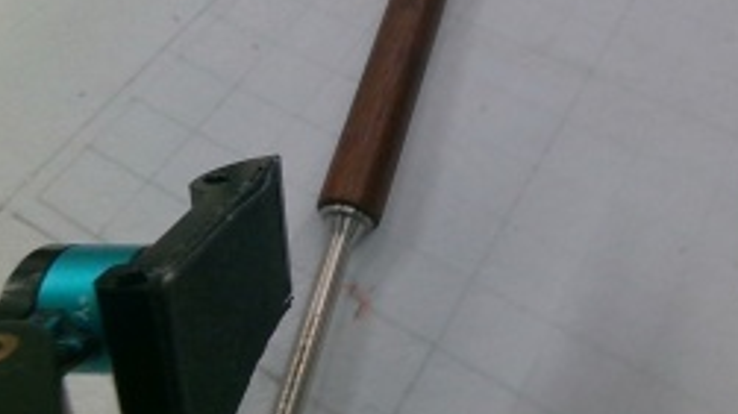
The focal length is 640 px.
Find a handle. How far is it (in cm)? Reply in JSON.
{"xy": [360, 168], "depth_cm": 16.5}
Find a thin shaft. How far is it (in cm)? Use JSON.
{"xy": [348, 221], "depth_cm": 16.2}
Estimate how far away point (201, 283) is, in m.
0.072
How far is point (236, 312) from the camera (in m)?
0.080
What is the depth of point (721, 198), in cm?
17.9
